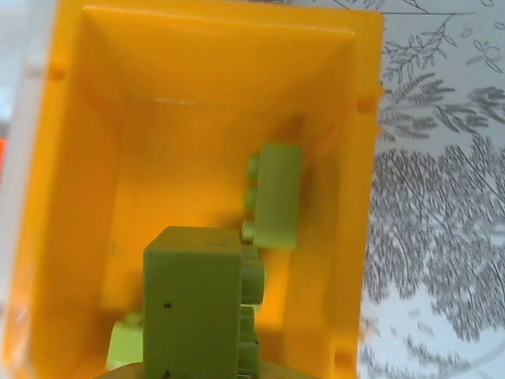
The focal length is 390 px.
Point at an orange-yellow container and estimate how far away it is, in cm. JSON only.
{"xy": [169, 88], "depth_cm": 19.9}
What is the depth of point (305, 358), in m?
0.156
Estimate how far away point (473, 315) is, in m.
0.202
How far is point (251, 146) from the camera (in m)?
0.211
